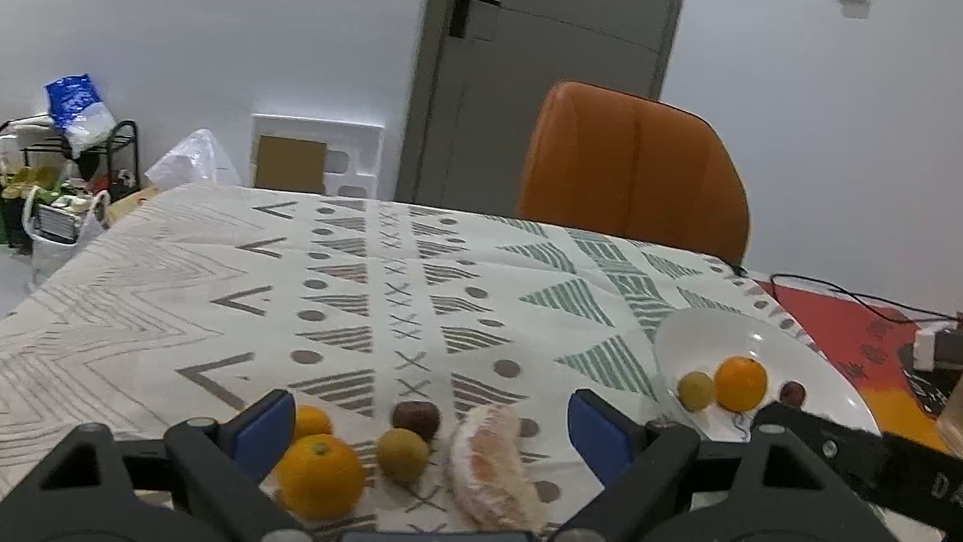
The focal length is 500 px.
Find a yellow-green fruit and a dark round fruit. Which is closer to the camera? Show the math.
Yellow-green fruit: at (403, 452), depth ~ 22.5 cm
Dark round fruit: at (422, 418), depth ~ 24.8 cm
Comparison: 22.5 < 24.8
Answer: yellow-green fruit
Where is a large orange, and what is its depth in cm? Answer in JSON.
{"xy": [742, 376], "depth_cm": 29.6}
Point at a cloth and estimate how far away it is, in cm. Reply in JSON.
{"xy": [216, 297], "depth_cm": 33.0}
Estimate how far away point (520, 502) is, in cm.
21.5
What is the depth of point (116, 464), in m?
0.071
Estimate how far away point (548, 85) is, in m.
1.606
